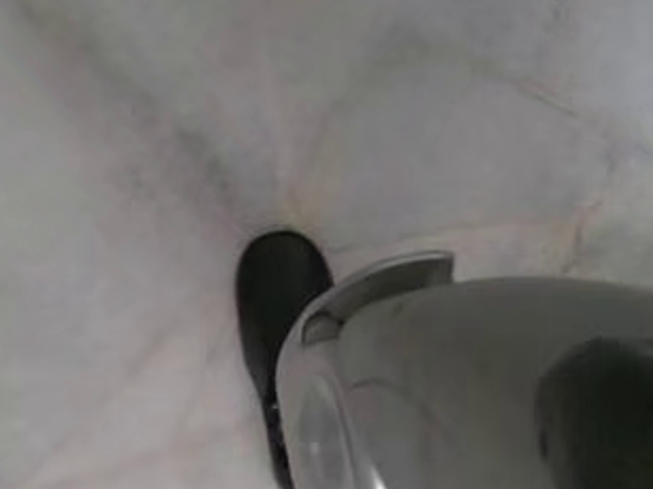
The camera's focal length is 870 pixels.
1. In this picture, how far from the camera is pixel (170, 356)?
Close to 57.9 cm.
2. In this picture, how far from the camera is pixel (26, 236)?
About 56.5 cm from the camera.
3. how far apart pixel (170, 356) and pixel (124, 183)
Best guess: 12.3 cm.
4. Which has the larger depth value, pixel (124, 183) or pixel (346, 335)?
My answer is pixel (124, 183).
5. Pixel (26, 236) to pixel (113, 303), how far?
Roughly 7.5 cm.
